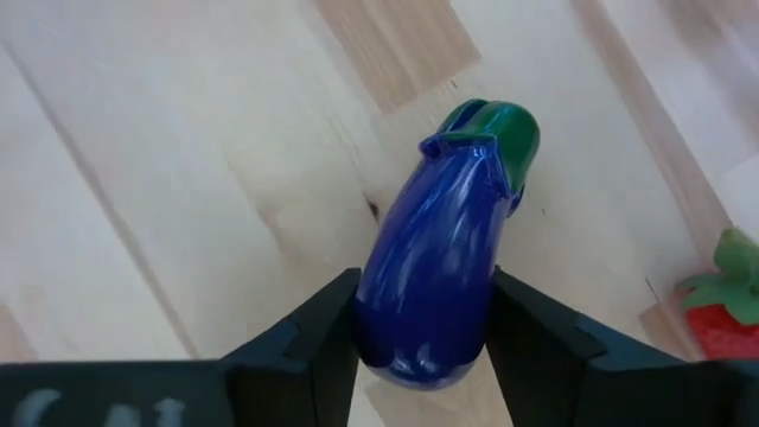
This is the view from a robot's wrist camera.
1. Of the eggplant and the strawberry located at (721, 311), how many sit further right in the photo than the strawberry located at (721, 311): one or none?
none
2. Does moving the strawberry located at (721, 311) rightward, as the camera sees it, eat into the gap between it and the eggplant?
no
